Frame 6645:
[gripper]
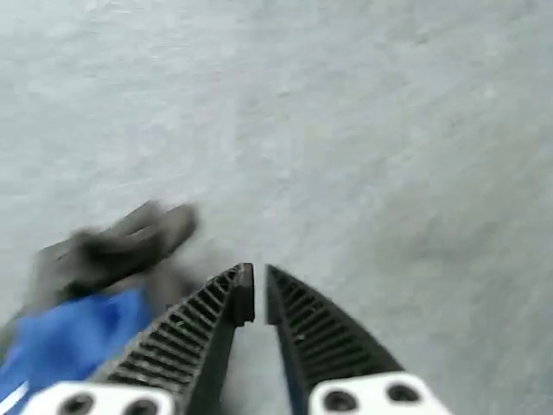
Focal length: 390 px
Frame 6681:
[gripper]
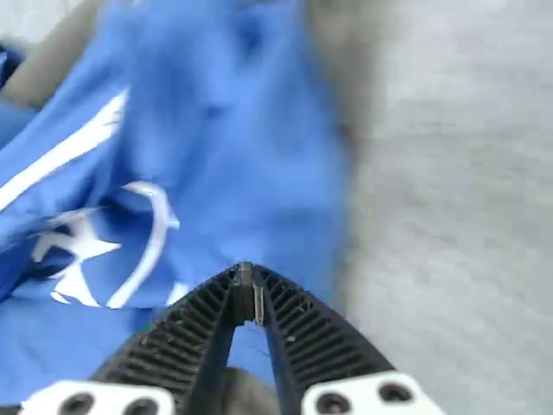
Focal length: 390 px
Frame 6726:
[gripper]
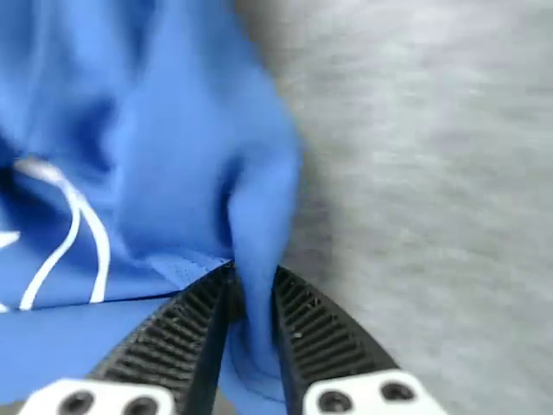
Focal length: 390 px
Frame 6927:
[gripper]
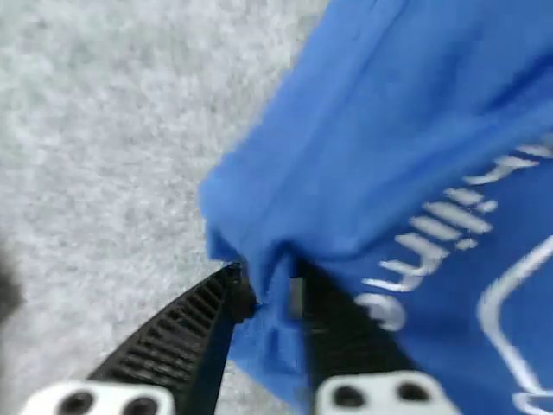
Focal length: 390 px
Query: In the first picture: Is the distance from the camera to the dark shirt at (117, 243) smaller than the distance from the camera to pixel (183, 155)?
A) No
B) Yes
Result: B
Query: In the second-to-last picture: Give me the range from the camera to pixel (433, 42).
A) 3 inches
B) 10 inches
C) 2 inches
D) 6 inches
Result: D
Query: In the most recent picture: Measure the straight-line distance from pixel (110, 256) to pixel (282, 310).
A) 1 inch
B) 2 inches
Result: B
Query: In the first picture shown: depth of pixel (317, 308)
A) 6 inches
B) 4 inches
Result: B
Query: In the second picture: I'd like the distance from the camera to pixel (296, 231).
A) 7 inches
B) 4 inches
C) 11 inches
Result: A
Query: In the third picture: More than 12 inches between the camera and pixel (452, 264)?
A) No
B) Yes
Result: A
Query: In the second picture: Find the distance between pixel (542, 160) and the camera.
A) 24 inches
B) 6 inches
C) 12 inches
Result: B
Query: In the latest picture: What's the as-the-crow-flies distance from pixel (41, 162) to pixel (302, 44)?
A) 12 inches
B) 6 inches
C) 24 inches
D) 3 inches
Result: D
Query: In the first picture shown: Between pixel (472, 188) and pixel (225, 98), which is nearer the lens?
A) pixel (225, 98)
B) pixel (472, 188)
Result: B
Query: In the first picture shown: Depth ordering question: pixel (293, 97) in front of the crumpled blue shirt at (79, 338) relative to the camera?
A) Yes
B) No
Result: B
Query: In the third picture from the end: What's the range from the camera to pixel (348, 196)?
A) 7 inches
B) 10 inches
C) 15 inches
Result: A
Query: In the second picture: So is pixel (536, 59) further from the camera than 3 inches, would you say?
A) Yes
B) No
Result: A
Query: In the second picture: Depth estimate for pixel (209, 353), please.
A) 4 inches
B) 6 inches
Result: A
